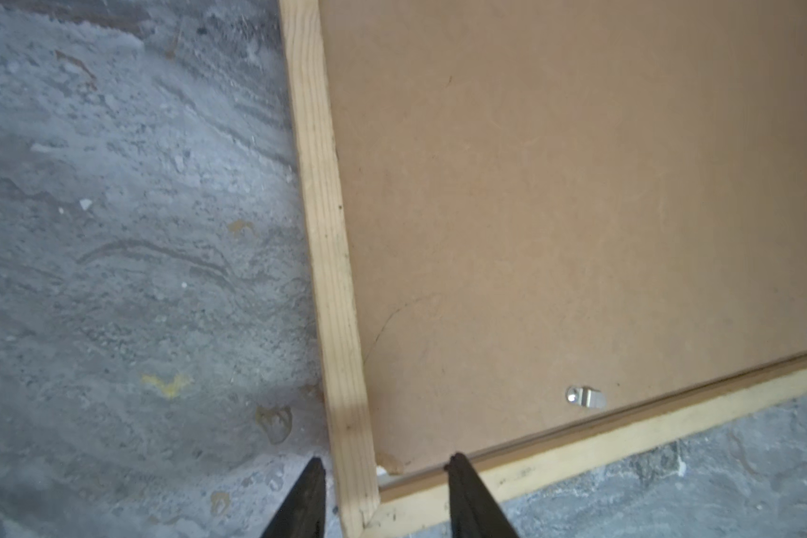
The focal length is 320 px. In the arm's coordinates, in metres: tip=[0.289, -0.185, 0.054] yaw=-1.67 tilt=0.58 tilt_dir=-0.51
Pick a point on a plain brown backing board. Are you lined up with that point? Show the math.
Plain brown backing board: at (595, 160)
Going straight down, the gripper lands at: (366, 443)
Error right in the image ≈ 0.120 m
Error up in the image ≈ 0.118 m
Image right, in the arm's axes = (cos(yaw), sin(yaw)) = (cos(-1.67), sin(-1.67)) = (-0.099, -0.995)
Image up, in the arm's axes = (-sin(yaw), cos(yaw)) = (0.995, -0.099)
Move = error right × image right + error up × image up = 0.120 × (-0.099, -0.995) + 0.118 × (0.995, -0.099) = (0.106, -0.131) m
New position = tip + move = (0.289, -0.185) + (0.106, -0.131) = (0.395, -0.316) m
Length of the move = √(0.106² + (-0.131)²) = 0.169 m
Lined up (within 0.02 m)? 0.169 ≥ 0.02, so no
